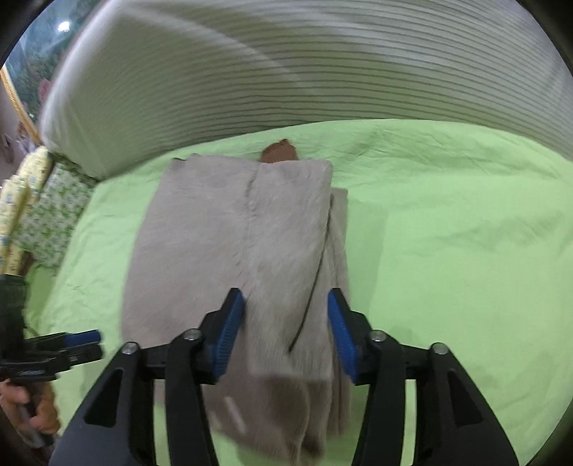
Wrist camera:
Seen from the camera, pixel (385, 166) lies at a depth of 25 centimeters.
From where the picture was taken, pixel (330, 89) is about 25 centimeters away.
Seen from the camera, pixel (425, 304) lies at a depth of 17 centimeters.
